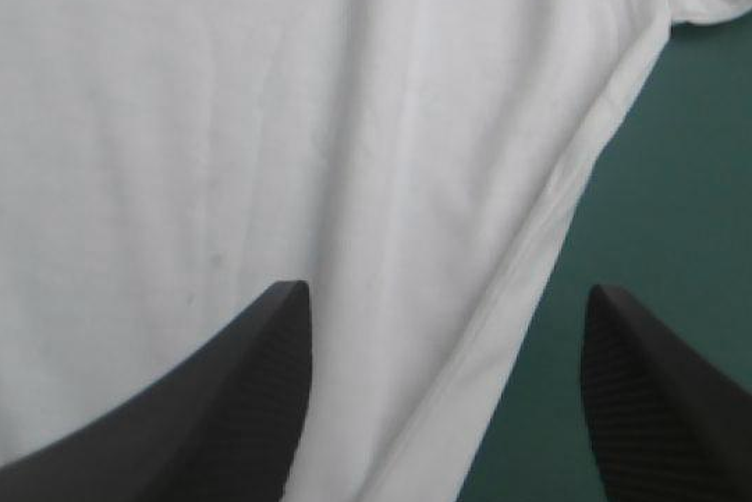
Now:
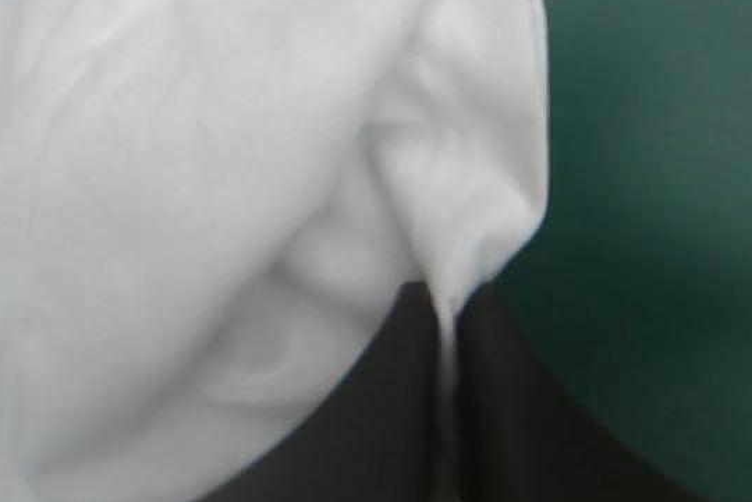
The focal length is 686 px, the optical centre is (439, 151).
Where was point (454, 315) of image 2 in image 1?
on the gripper
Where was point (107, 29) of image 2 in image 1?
[403, 220]
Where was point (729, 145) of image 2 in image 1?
[742, 337]
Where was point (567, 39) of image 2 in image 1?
[664, 267]
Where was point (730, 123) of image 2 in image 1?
[743, 325]
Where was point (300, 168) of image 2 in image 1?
[517, 317]
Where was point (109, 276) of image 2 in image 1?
[388, 369]
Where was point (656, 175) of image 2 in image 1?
[704, 348]
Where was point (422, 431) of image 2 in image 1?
on the gripper
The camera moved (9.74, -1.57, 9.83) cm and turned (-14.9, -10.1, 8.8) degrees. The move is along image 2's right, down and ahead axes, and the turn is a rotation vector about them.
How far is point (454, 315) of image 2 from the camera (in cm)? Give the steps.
Same point in image 1: it moves with the camera, so can't triangulate
Depth by eye ≈ 10.7 cm
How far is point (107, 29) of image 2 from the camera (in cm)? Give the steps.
Same point in image 1: (403, 220)
Lens distortion: small
Corrected for the turn = (403, 220) rotated by (14.9, 10.1, -8.8) degrees = (522, 36)
Parallax in x = 522 - 107 = 415 px
Pixels from centre = 522 - 439 = 83 px
Depth = (focal length · move right - pixels from centre · move ahead) / parallax = (686 · 9.74 - 83 · 9.83) / 415 = (6681.64 - 815.89) / 415 = 5865.75 / 415 = 14.1 cm
